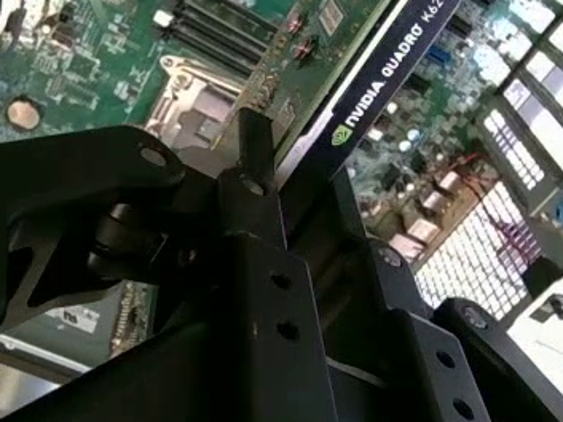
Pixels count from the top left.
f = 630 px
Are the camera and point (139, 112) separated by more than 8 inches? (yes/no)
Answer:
yes
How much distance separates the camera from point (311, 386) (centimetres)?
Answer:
7.5 centimetres or so.
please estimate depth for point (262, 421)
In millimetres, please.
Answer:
I'd estimate 66 millimetres.
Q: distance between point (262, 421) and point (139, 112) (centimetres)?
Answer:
They're about 35.8 centimetres apart.
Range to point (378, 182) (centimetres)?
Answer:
Close to 43.5 centimetres.
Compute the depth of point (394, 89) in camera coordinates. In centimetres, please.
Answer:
About 12.8 centimetres from the camera.
